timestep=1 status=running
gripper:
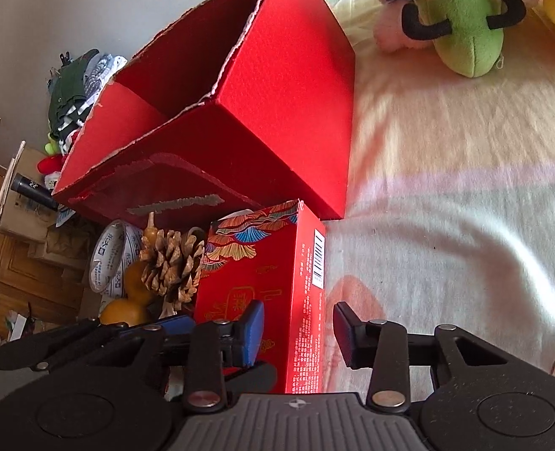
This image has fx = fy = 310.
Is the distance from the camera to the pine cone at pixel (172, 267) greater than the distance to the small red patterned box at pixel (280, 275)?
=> yes
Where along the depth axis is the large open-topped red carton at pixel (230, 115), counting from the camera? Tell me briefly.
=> 13.3 centimeters from the camera.
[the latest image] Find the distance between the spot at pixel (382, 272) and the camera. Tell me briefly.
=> It's 18.5 centimeters away.
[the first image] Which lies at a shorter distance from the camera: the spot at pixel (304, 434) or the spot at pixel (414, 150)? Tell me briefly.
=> the spot at pixel (304, 434)
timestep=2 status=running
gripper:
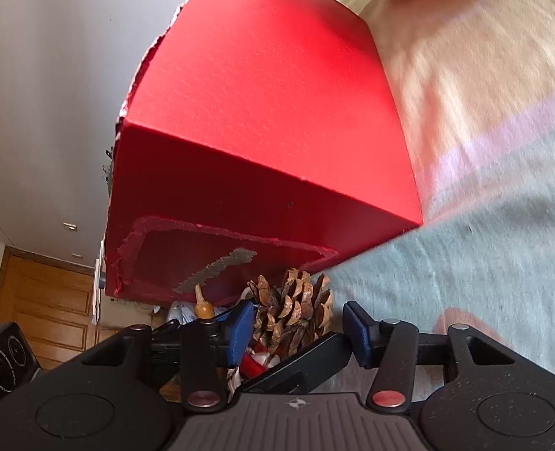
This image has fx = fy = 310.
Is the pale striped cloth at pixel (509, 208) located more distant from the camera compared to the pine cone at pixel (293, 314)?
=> no
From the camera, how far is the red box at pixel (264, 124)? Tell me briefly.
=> It's 10.3 centimeters away.
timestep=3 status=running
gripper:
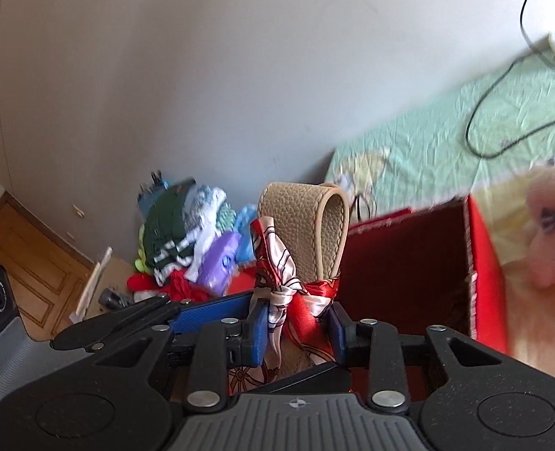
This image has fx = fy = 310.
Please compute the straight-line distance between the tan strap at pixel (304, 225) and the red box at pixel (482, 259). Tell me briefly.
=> About 13.8 centimeters.
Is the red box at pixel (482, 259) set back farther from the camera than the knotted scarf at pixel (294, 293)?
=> yes
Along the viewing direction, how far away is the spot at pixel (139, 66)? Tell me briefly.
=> It's 70.5 centimeters away.
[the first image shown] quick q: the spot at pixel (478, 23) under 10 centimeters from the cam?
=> no
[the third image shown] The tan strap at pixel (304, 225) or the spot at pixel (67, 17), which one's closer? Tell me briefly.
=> Pretty sure it's the tan strap at pixel (304, 225).
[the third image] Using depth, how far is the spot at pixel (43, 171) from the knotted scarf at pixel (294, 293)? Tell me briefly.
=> It's about 182.0 centimeters.
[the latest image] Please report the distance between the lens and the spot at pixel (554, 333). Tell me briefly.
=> Depth: 18.0 centimeters.
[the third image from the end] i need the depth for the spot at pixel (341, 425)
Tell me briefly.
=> Around 4.8 centimeters.
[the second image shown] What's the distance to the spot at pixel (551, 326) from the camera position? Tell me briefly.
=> It's roughly 7.1 centimeters from the lens.
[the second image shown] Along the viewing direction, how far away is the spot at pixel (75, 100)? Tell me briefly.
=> It's 77.6 centimeters away.
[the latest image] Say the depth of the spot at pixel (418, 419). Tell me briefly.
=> Looks like 4.8 centimeters.
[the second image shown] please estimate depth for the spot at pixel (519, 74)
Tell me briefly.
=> 9.6 centimeters, roughly.
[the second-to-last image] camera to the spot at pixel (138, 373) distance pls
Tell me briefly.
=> Somewhere near 6.3 centimeters.
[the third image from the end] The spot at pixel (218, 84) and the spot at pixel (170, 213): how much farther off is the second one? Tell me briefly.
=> About 12.6 centimeters.
